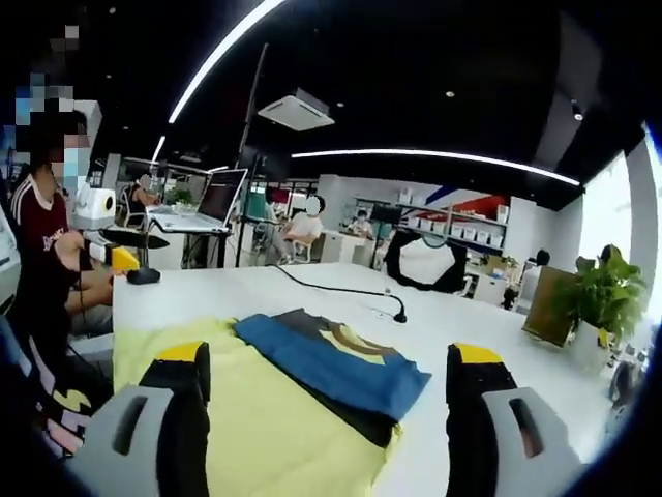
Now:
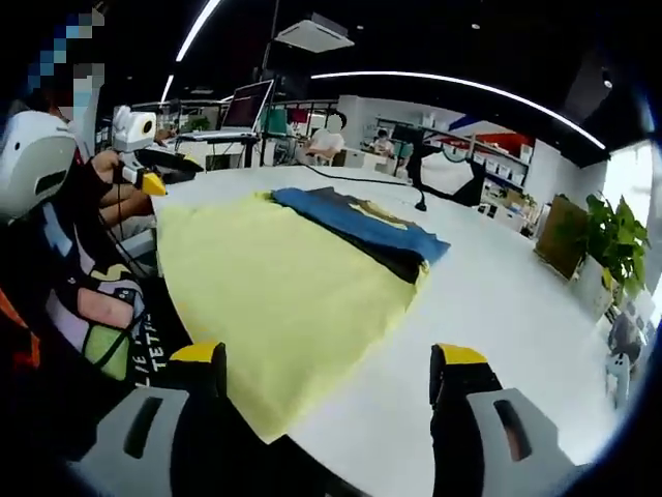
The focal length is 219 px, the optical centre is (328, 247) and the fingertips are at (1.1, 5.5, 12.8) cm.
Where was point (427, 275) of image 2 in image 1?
[401, 437]
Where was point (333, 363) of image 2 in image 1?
out of view
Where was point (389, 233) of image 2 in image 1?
[362, 375]
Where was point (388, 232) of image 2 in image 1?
[361, 374]
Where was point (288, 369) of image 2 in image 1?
out of view
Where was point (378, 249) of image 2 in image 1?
[346, 408]
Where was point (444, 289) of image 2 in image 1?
[422, 439]
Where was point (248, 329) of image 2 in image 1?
out of view
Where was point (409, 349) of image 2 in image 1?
out of view
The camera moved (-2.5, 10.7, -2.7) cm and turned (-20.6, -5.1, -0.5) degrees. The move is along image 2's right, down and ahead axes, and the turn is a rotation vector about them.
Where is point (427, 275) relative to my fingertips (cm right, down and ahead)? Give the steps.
Match in image 1: (401, 437)
Lens distortion: too large to triangulate
Estimated depth: about 27.2 cm
Right of the camera: about 13.3 cm
Down from the camera: about 3.9 cm
From the fingertips = (right, down, depth) - fingertips = (13.3, 3.9, 27.2) - (1.1, 5.5, 12.8) = (12.2, -1.6, 14.4) cm
Between the fingers? no
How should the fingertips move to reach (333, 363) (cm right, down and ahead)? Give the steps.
Match in image 1: out of view, so can't triangulate
Estimated depth: about 13.9 cm
Right of the camera: about 0.3 cm
Down from the camera: about 8.3 cm
From the fingertips = (right, down, depth) - fingertips = (0.3, 8.3, 13.9) - (1.1, 5.5, 12.8) = (-0.8, 2.8, 1.1) cm
Between the fingers? no
